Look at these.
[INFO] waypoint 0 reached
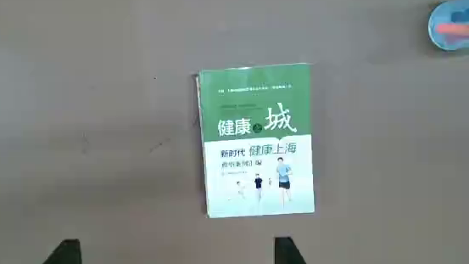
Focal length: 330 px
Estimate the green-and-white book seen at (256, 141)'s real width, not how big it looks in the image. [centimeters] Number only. 17.6
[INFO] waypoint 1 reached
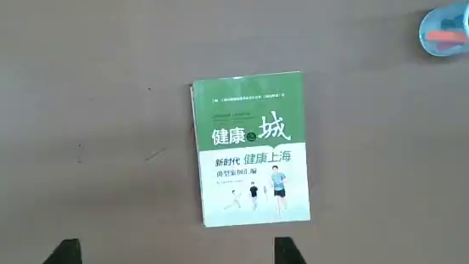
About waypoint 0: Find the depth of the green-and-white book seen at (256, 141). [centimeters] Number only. 52.4
